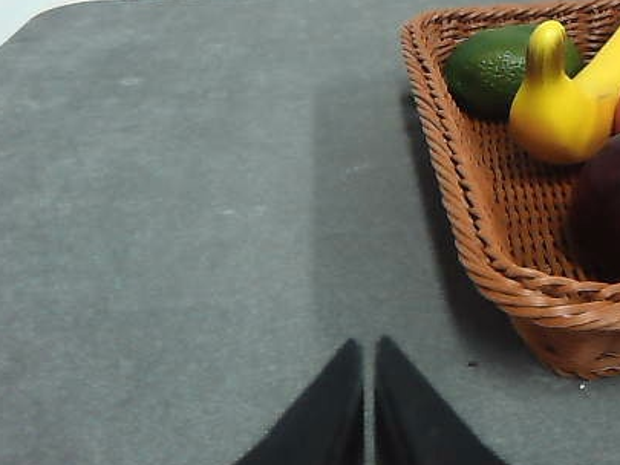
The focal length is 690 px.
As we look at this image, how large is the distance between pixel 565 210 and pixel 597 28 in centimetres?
16.6

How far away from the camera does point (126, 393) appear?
0.929 feet

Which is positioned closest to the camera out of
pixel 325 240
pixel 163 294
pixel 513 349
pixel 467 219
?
pixel 467 219

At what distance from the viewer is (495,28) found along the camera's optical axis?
1.425 feet

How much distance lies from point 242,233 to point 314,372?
0.105m

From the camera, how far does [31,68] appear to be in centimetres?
57.1

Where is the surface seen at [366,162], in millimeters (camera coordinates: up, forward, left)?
(42, 412, -34)

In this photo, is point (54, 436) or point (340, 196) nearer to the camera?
point (54, 436)

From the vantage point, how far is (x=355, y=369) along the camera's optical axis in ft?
0.356

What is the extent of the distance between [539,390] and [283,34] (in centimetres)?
42.4

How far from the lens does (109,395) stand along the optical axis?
11.15 inches

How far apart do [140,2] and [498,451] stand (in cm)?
59.8

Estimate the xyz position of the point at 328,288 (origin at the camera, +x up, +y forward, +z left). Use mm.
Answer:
(-26, 323, -9)

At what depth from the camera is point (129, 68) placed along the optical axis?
1.828 ft

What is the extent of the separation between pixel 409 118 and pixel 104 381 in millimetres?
259

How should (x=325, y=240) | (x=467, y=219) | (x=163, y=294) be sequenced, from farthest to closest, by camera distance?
(x=325, y=240)
(x=163, y=294)
(x=467, y=219)

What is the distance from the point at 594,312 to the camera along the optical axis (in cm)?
21.2

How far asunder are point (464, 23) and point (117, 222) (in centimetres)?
24.5

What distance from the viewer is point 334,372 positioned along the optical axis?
0.109 meters

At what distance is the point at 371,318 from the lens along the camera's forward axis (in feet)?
0.997

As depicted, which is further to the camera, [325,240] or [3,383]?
[325,240]

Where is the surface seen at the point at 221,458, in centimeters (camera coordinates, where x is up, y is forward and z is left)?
(-7.9, 25.5, 3.1)

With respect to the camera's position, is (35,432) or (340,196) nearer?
(35,432)
